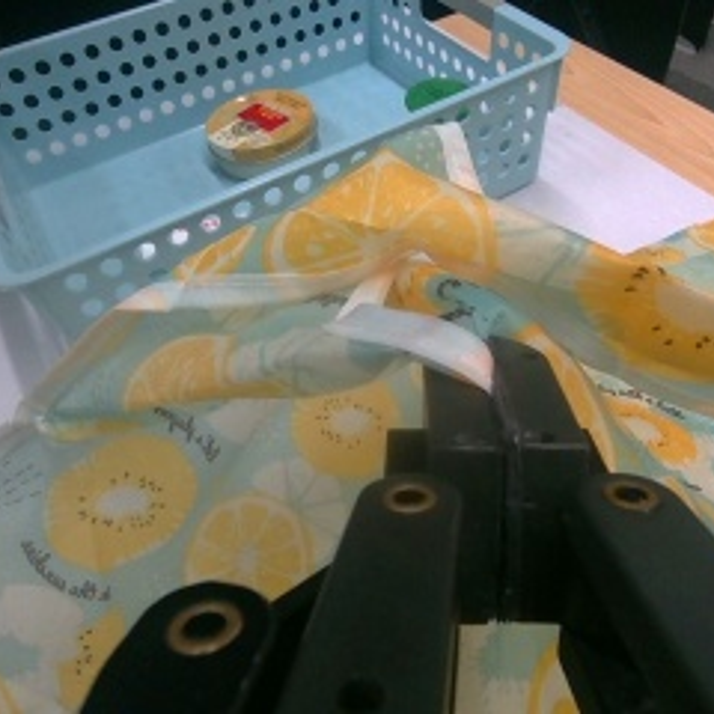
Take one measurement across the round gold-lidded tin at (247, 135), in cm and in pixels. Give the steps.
Real span ≈ 6.7 cm
Edges: (211, 151), (310, 109)
Span in the image = √((310 - 211)² + (151 - 109)²) = 108 px
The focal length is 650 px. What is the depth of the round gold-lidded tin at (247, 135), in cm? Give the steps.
Depth = focal length · real span / span in the image = 650 · 6.7 / 108 = 40.3 cm
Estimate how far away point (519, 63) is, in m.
0.361
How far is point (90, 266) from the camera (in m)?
0.258
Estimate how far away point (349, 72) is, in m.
0.485
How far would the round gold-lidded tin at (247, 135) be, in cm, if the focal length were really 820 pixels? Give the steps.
Depth = focal length · real span / span in the image = 820 · 6.7 / 108 = 50.9 cm
